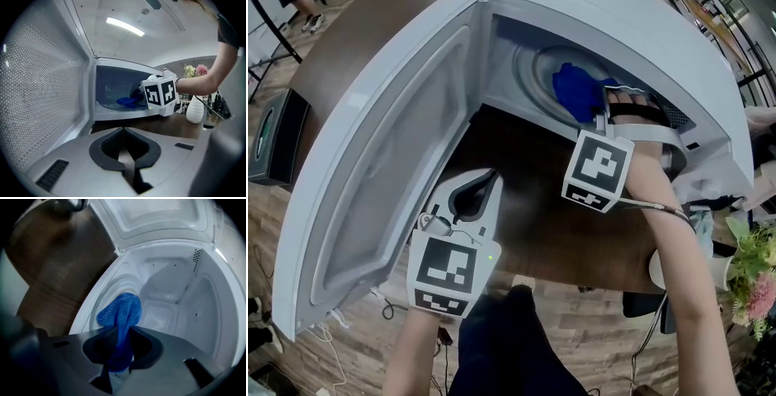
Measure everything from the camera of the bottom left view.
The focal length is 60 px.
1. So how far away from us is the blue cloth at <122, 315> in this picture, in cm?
10.0 centimetres
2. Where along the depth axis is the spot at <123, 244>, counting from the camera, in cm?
13.2 centimetres
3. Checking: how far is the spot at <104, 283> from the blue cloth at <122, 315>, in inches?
2.5 inches
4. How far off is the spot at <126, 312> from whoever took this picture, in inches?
4.0 inches
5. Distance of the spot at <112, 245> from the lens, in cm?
13.8 centimetres
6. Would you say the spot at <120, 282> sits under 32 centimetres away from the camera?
Yes
